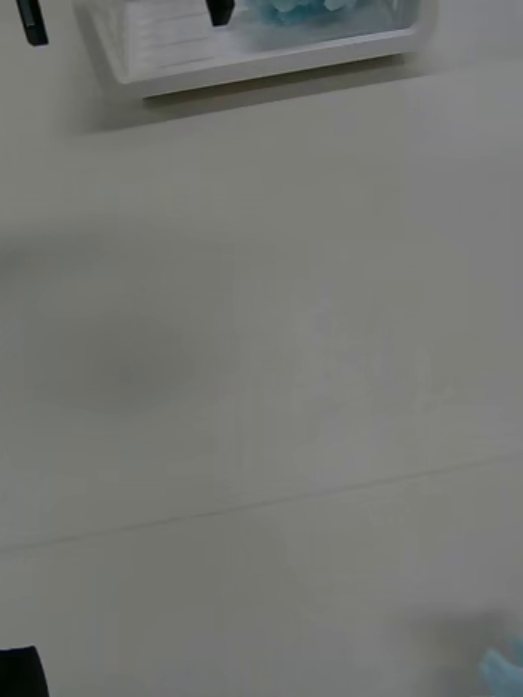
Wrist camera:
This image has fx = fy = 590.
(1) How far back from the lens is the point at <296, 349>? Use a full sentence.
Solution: The image puts the point at <296, 349> at a depth of 46.0 cm.
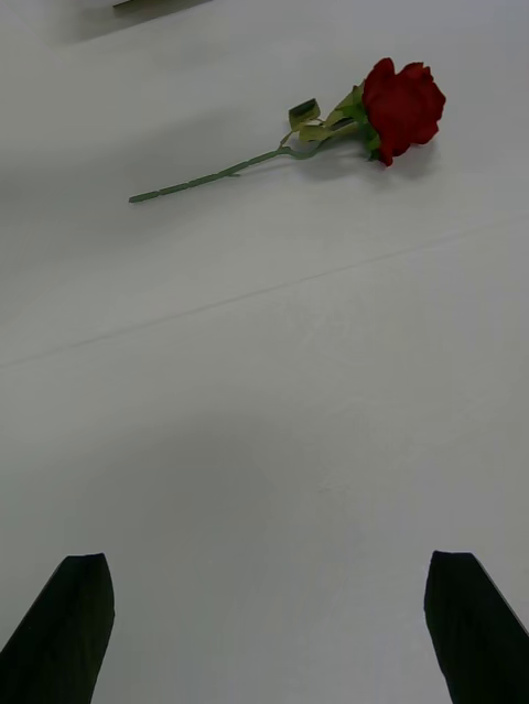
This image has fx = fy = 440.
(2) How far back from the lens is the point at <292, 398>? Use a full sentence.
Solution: The image puts the point at <292, 398> at a depth of 34.5 cm.
